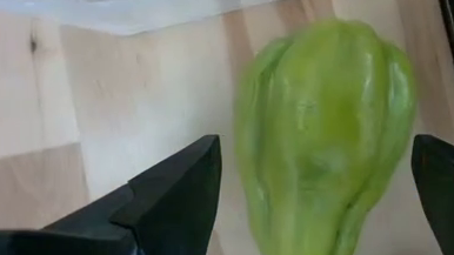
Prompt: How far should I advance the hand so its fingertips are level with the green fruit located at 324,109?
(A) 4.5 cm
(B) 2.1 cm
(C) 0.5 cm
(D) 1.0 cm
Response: B

